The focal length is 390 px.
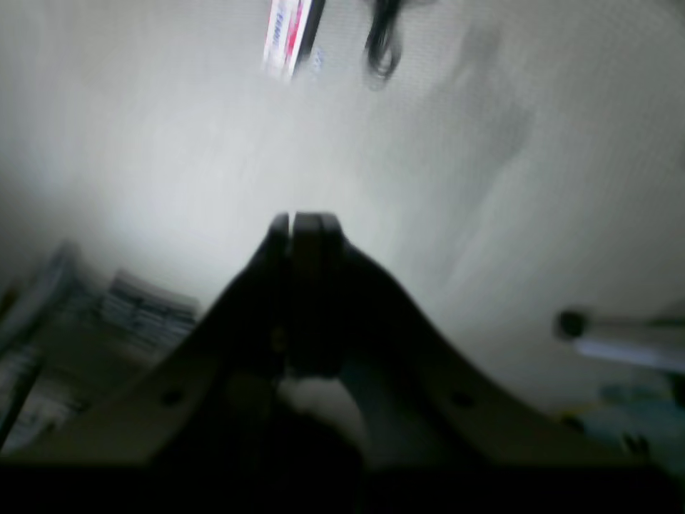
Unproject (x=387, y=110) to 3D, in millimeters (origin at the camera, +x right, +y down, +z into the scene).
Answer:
(23, -78, 210)

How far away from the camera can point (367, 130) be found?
0.22 m

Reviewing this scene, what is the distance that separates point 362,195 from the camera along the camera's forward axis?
24.0 cm

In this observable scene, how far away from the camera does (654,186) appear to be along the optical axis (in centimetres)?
20.8

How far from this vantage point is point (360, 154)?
0.742 ft

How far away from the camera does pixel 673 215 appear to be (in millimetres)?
214

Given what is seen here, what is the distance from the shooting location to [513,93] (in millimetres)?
196

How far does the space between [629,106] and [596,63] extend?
0.03 metres

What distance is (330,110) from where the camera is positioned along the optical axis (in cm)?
21.5

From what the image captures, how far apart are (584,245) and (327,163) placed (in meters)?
0.15

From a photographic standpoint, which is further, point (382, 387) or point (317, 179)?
point (317, 179)

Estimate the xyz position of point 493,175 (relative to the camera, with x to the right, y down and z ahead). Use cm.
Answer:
(8.1, -4.4, 21.9)

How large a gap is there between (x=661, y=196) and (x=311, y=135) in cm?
18.4

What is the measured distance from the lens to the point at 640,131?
19.6cm

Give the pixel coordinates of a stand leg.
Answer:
(638, 343)

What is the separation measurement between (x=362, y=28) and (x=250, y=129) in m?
0.08

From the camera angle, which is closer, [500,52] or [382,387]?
[382,387]
